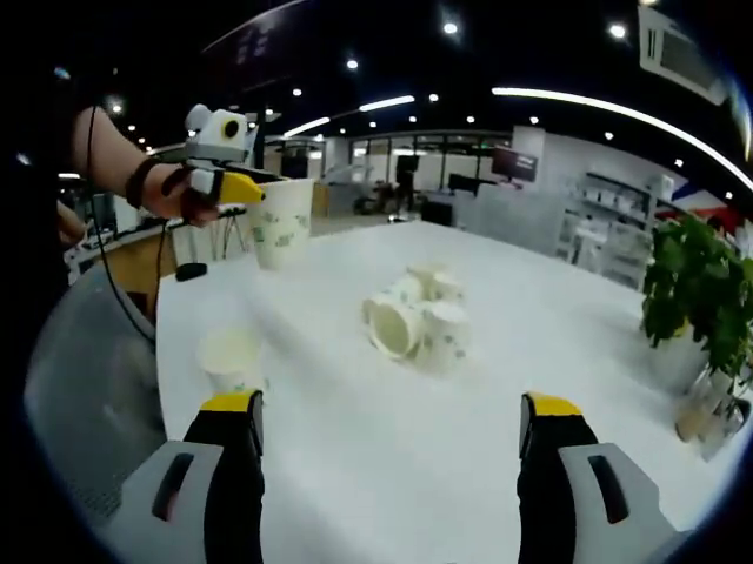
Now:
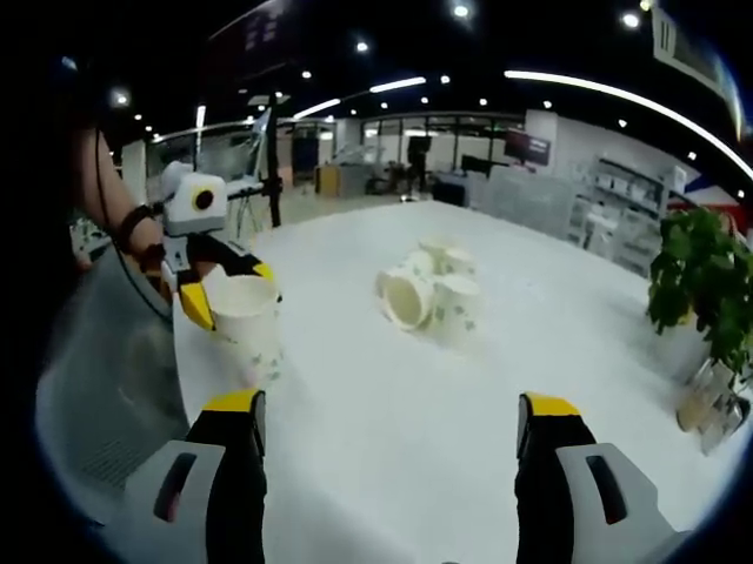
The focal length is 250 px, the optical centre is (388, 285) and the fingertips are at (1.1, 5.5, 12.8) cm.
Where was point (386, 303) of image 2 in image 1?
[373, 331]
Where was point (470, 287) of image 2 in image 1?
[459, 315]
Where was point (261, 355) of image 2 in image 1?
[244, 384]
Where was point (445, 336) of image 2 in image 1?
[434, 365]
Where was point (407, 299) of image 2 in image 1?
[394, 327]
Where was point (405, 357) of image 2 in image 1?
[392, 388]
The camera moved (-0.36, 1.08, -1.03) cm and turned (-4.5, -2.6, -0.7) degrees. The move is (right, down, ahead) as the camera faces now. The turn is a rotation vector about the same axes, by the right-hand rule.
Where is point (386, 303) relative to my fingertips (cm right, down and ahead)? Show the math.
In image 1: (373, 331)
Lens distortion: small
Without the rotation = (373, 331) rotated by (4.5, 2.6, 0.7) degrees = (384, 311)
Parallax in y = 311 - 303 = 8 px, too small to triangulate
Depth: about 37.2 cm
Right of the camera = (x - centre x) * depth / focal length = (386 - 388) * 37.2 / 250 = -0.3 cm
Down from the camera = (y - centre y) * depth / focal length = (303 - 285) * 37.2 / 250 = 2.7 cm
Offset = (right, down, depth) - fingertips = (-0.3, 2.7, 37.2) - (1.1, 5.5, 12.8) = (-1.4, -2.8, 24.4) cm
Between the fingers? no
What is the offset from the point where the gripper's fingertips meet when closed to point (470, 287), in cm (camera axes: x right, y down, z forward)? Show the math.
In image 1: (459, 315)
Lens distortion: small
Without the rotation = (459, 315) rotated by (4.5, 2.6, 0.7) degrees = (471, 296)
Parallax in y = 296 - 287 = 9 px, too small to triangulate
Depth: about 29.0 cm
Right of the camera: about 9.8 cm
Down from the camera: about 0.2 cm
Offset = (right, down, depth) - fingertips = (9.8, 0.2, 29.0) - (1.1, 5.5, 12.8) = (8.7, -5.3, 16.2) cm
Between the fingers? no
